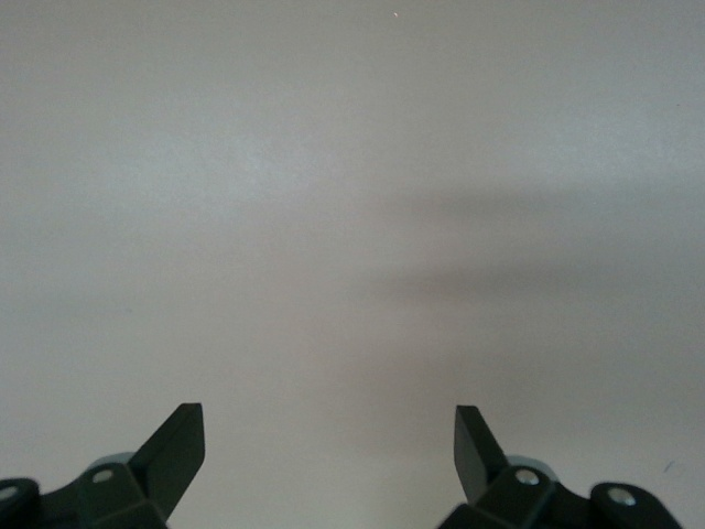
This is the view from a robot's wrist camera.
What distance is the spot at 541,205 from the camera at (mm)? Just the number.
=> 505
Which one is closer to the lens, the spot at 429,66 or the spot at 400,384, in this image?
=> spot at 429,66
What is the distance between the spot at 541,205 and the spot at 616,391, measured point to point (mm)? Just the number.
=> 264
